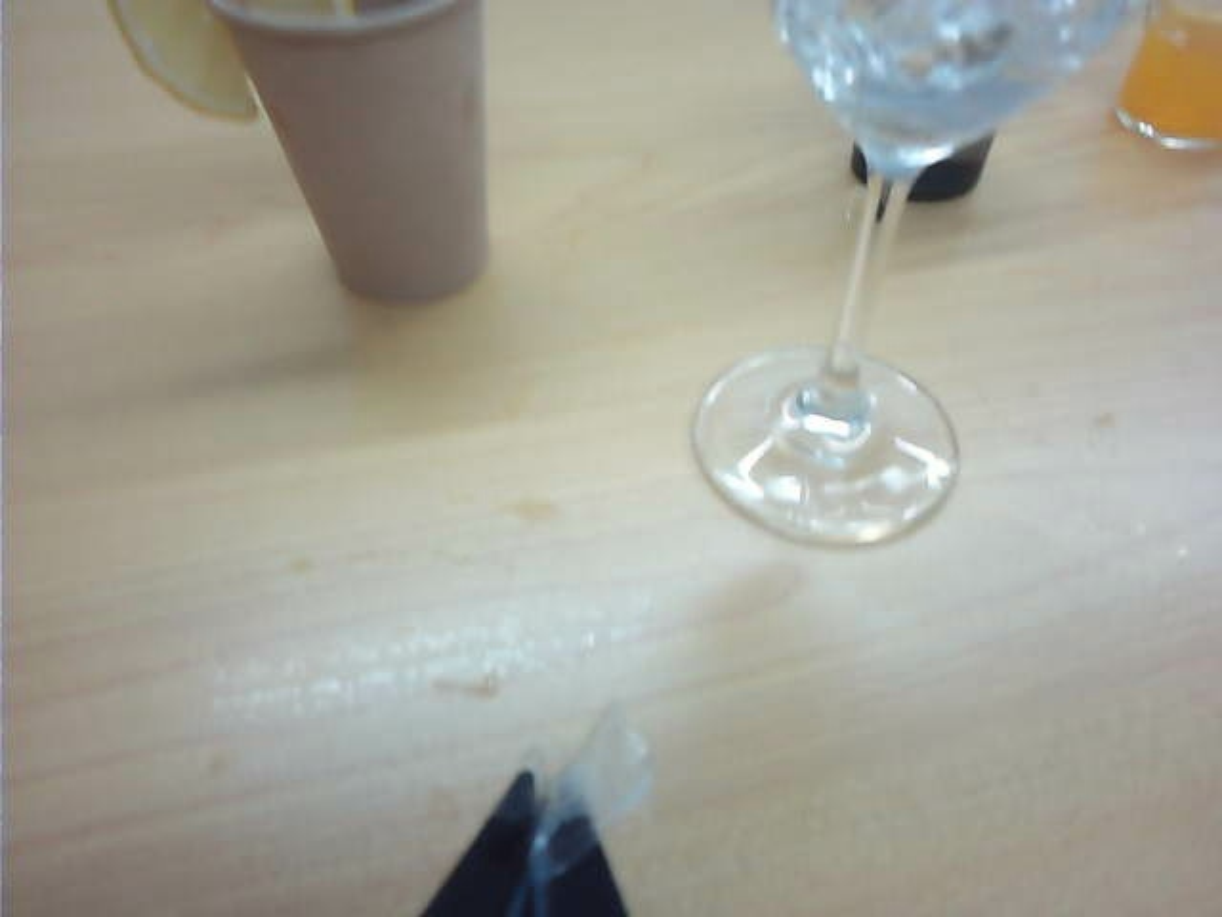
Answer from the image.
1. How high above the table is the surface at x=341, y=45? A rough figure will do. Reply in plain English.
Relative to the table, the height of the surface at x=341, y=45 is 89 mm.
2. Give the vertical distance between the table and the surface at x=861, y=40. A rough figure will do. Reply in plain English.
Measured up from the table, the surface at x=861, y=40 is at 120 mm.
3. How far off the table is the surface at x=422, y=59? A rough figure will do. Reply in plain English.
Measured up from the table, the surface at x=422, y=59 is at 82 mm.
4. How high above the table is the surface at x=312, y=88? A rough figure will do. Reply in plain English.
Relative to the table, the height of the surface at x=312, y=88 is 77 mm.
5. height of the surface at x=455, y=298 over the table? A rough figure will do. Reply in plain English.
The surface at x=455, y=298 is 0 mm above the table.
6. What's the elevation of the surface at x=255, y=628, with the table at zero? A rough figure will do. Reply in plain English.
Measured up from the table, the surface at x=255, y=628 is at 0 mm.
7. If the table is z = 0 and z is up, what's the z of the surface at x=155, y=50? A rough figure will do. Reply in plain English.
Measured up from the table, the surface at x=155, y=50 is at 83 mm.
